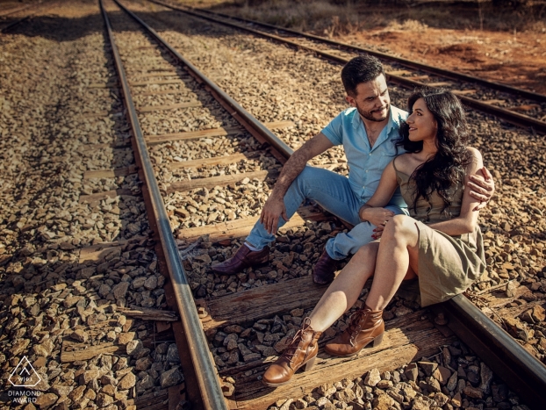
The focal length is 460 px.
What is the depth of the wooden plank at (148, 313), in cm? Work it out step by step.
Edge pixels: (119, 312), (178, 316)
Real size ≈ 35.9 cm
Size in pixels = √((178 - 119)² + (316 - 312)²) = 59 px
Distance from the camera = focal length × real size / size in pixels = 460 × 35.9 / 59 = 279.9 cm
